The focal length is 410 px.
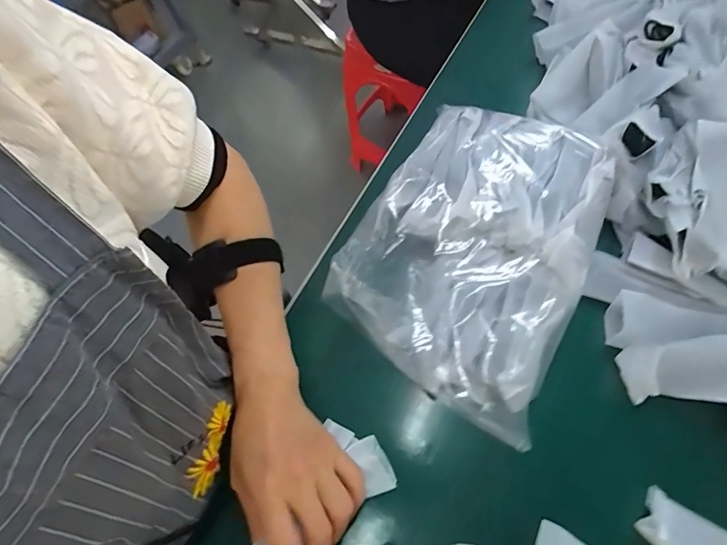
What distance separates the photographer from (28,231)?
198 mm

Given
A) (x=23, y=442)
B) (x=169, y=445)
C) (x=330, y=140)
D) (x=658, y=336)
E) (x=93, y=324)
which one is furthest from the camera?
(x=330, y=140)

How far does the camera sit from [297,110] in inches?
81.06

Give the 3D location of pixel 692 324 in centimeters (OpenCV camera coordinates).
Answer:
(28.4, 4.5, 32.4)

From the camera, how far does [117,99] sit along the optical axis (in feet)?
0.845

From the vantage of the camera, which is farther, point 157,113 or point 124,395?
point 157,113

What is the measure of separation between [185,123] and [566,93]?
1.269 ft

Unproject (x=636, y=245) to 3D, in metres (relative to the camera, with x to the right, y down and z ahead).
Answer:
(0.266, -0.027, 0.372)

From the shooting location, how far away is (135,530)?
0.814ft

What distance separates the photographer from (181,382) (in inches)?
10.68

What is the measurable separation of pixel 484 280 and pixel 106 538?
11.26 inches

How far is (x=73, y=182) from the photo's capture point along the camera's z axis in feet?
0.748

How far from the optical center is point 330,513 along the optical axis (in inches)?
11.66

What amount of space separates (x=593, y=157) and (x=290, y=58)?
1791mm

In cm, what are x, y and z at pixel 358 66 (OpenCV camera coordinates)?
(-0.6, -55.7, 111.7)

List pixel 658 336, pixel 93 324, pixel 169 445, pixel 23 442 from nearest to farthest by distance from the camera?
pixel 23 442 → pixel 93 324 → pixel 169 445 → pixel 658 336

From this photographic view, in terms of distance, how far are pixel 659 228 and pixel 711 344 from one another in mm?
122

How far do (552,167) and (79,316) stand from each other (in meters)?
0.376

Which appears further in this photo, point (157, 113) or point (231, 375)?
point (231, 375)

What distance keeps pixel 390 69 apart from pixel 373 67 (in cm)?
7.0

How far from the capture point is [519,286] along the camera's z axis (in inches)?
14.23

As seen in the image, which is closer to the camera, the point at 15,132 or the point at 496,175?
the point at 15,132

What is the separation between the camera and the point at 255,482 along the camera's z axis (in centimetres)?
29.9
